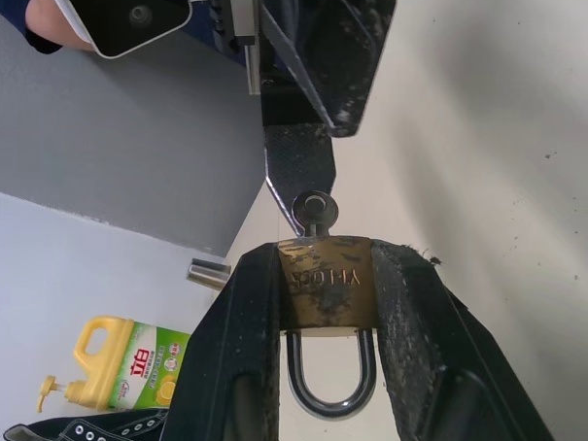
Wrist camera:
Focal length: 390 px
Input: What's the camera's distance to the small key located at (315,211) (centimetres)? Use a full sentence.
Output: The estimated depth of the small key located at (315,211) from the camera is 11.0 cm.
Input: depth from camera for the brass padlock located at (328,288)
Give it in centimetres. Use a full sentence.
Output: Measured from the camera, the brass padlock located at (328,288) is 8.8 cm away.
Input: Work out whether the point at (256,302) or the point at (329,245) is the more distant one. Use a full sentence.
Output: As for the point at (256,302) and the point at (329,245), the farther away is the point at (329,245).
